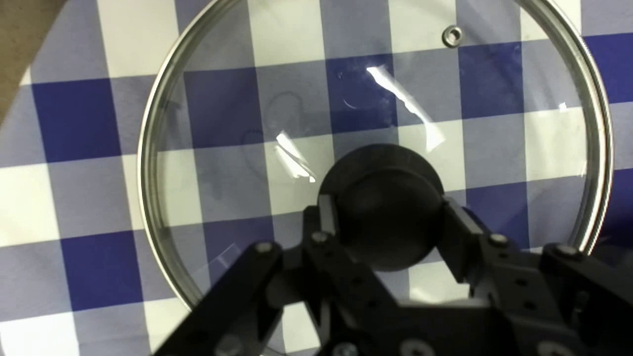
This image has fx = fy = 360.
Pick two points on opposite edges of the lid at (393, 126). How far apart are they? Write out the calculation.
Real size ≈ 24.4 cm
Edge pixels: (139, 162), (604, 97)
Size in pixels = √((604 − 139)² + (162 − 97)²) = 470 px
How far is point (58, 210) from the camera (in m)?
0.211
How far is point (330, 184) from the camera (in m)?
0.171
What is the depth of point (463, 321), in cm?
9.2
